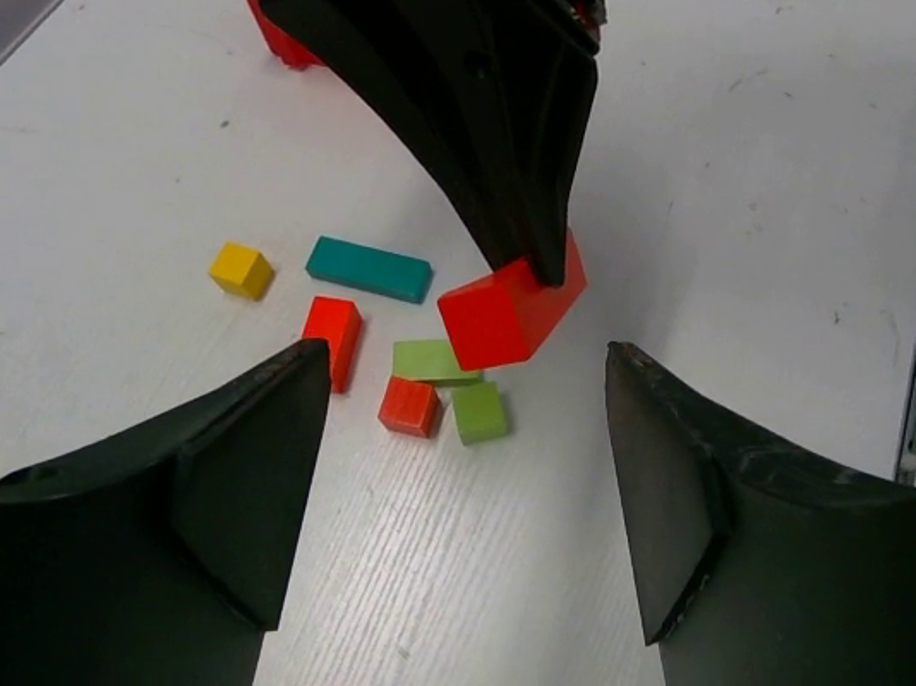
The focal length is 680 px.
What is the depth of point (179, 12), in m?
0.558
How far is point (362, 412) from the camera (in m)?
0.388
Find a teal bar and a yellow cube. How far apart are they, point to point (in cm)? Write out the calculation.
Teal bar: at (338, 261), depth ≈ 42.1 cm
Yellow cube: at (239, 270), depth ≈ 41.0 cm
Difference in the image plane ≈ 5.9 cm
Depth difference = 42.1 - 41.0 = 1.1 cm
Straight-line distance = √(difference in the image plane² + depth difference²) = √(5.9² + 1.1²) = 6.0 cm
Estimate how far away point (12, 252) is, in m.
0.458
